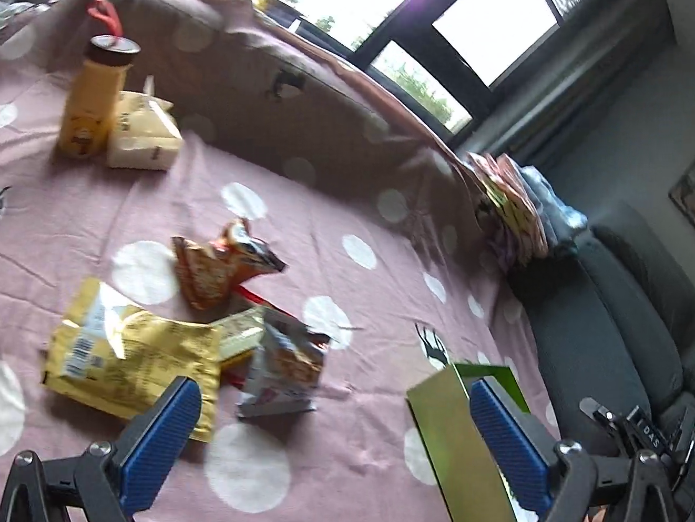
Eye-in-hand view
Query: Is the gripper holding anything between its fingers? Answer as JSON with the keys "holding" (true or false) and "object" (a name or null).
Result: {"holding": false, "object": null}
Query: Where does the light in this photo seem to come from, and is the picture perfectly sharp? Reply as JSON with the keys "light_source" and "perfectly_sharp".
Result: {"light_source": "window", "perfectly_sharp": false}
Query: For the grey-blue packet at (284, 370) and the green box at (463, 464), which is farther from the camera?
Result: The green box
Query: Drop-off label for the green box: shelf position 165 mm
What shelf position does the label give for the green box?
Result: The label gives a shelf position of 165 mm.
Query: How much distance lies between the orange-brown packet at (222, 270) and the yellow bottle at (92, 101), point to point? Use inches. Round it.
Result: 10 inches
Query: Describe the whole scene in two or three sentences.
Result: Several snack packets, a bottle with a dark cap, a small cream-coloured carton and an open green box are spread over a pink cloth with white spots. Behind them are a bright window, a dark grey sofa and a pile of folded or bunched fabric. The view is tilted, and two blue-padded gripper fingers reach in from the bottom.
